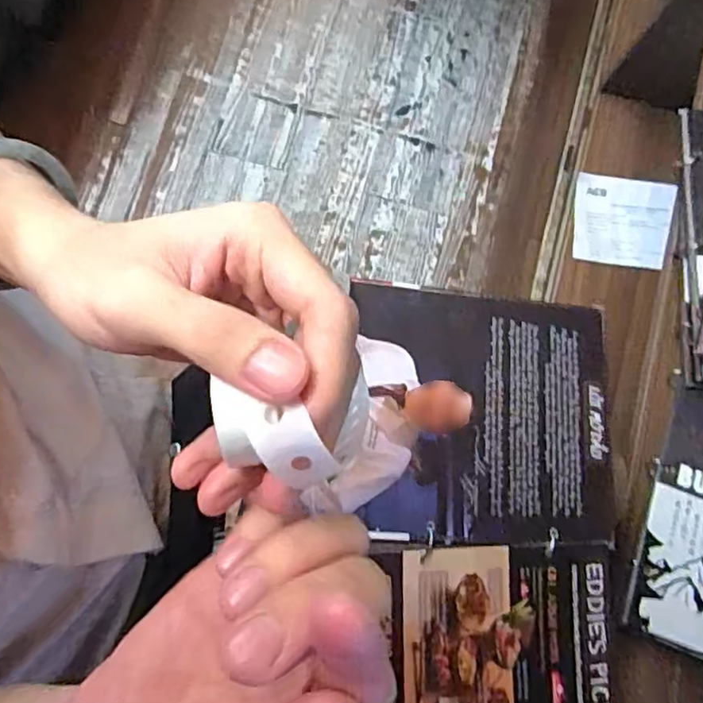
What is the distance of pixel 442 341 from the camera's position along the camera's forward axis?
19.18 inches

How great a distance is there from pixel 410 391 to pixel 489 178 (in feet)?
2.560

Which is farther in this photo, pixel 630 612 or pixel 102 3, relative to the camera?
pixel 102 3

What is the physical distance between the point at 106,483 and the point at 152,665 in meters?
0.180

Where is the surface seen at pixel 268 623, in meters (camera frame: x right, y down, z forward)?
(-0.020, 0.066, 0.151)

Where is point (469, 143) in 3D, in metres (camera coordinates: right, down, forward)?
(0.227, -0.398, 1.142)

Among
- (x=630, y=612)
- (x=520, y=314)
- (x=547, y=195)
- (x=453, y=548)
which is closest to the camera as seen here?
(x=453, y=548)

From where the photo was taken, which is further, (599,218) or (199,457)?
(599,218)

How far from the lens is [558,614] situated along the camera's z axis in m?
0.465

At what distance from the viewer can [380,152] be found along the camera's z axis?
1.131m

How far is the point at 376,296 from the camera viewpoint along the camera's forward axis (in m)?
0.483

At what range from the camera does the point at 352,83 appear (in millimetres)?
1146

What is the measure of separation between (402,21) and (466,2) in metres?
0.135

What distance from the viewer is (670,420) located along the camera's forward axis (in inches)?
23.96

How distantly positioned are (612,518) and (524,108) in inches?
37.44

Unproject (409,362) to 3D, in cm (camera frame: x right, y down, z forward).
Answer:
(4.6, 0.8, 47.8)

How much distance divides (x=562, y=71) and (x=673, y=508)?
0.941m

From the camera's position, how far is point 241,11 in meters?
1.183

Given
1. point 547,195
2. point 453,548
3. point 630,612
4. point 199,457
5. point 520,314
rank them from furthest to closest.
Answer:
point 547,195, point 630,612, point 520,314, point 453,548, point 199,457

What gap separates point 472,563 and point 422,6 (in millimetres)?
1114

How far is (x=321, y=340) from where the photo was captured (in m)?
0.178

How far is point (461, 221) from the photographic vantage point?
3.660 feet

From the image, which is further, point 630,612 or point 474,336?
point 630,612
